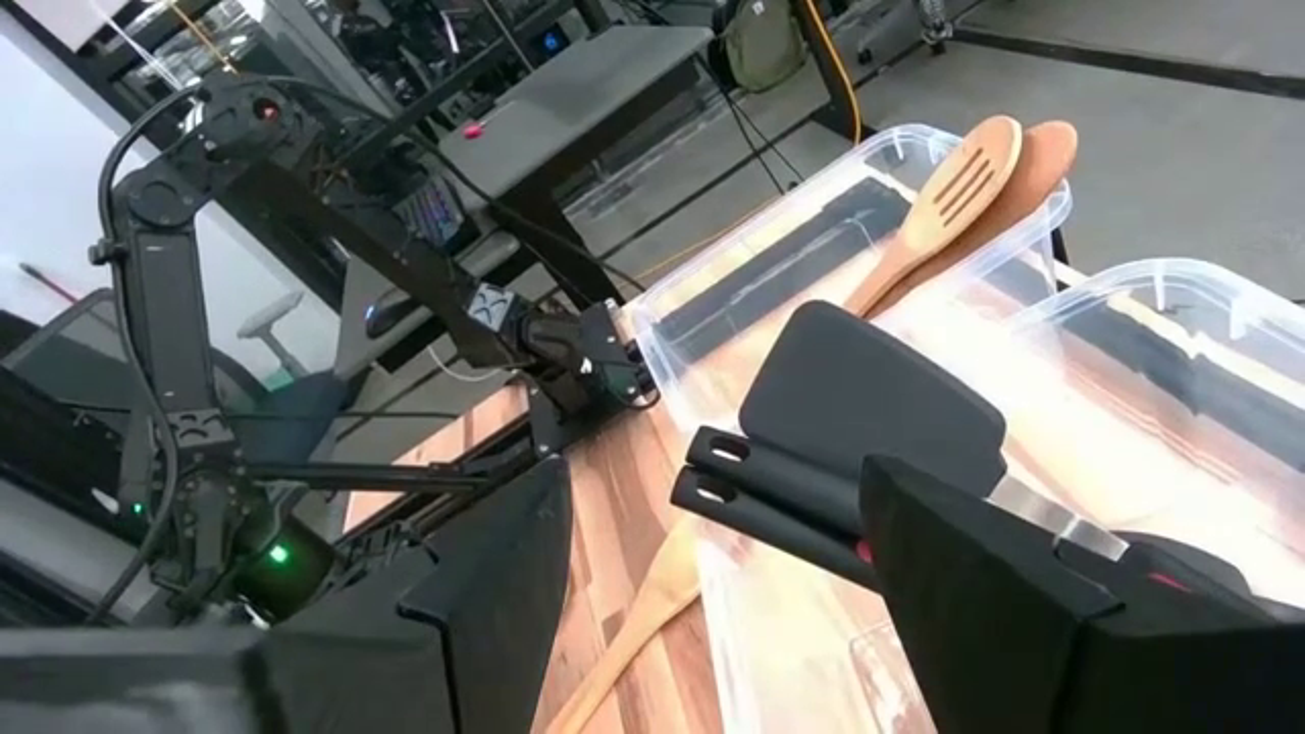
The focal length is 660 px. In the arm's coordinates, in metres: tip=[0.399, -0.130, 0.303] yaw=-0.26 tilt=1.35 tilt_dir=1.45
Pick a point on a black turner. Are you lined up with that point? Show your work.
Black turner: pixel (877, 416)
Spot straight below the gripper: below the image
Gap right in the image ~ 0.013 m
Gap up in the image ~ 0.165 m
Image right, in the arm's axes = (cos(yaw), sin(yaw)) = (cos(-0.26), sin(-0.26)) = (0.966, -0.257)
Image up, in the arm's axes = (-sin(yaw), cos(yaw)) = (0.257, 0.966)
Move = gap right * image right + gap up * image up = 0.013 * (0.966, -0.257) + 0.165 * (0.257, 0.966) = (0.055, 0.156) m
Target = tip + move = (0.399, -0.130) + (0.055, 0.156) = (0.454, 0.026) m
Distance to move = sqrt(0.055**2 + 0.156**2) = 0.165 m
Lined up (within 0.02 m)? 0.165 >= 0.02, so no
